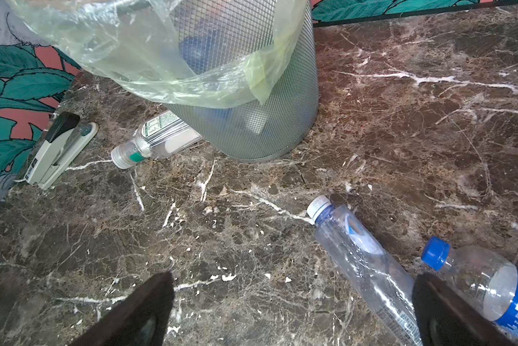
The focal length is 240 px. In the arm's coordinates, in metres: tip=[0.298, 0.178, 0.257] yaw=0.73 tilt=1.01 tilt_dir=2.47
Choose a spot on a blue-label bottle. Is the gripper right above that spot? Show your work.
Blue-label bottle: pixel (508, 291)
Spot straight below the gripper: (339, 293)
Error right in the image ≈ 0.158 m
Error up in the image ≈ 0.000 m
Image right, in the arm's axes = (cos(yaw), sin(yaw)) = (cos(0.73), sin(0.73)) = (0.745, 0.667)
Image up, in the arm's axes = (-sin(yaw), cos(yaw)) = (-0.667, 0.745)
Move = error right × image right + error up × image up = 0.158 × (0.745, 0.667) + 0.000 × (-0.667, 0.745) = (0.118, 0.105) m
New position = tip + move = (0.298, 0.178) + (0.118, 0.105) = (0.416, 0.283) m
Distance to move = √(0.118² + 0.105²) = 0.158 m
Lined up (within 0.02 m)? 0.158 ≥ 0.02, so no
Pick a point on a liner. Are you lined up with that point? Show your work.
Liner: pixel (173, 36)
Spot straight below the gripper: (339, 293)
Error right in the image ≈ -0.077 m
Error up in the image ≈ 0.141 m
Image right, in the arm's axes = (cos(yaw), sin(yaw)) = (cos(0.73), sin(0.73)) = (0.745, 0.667)
Image up, in the arm's axes = (-sin(yaw), cos(yaw)) = (-0.667, 0.745)
Move = error right × image right + error up × image up = -0.077 × (0.745, 0.667) + 0.141 × (-0.667, 0.745) = (-0.151, 0.054) m
New position = tip + move = (0.298, 0.178) + (-0.151, 0.054) = (0.147, 0.232) m
Distance to move = √((-0.151)² + 0.054²) = 0.160 m
Lined up (within 0.02 m)? 0.160 ≥ 0.02, so no
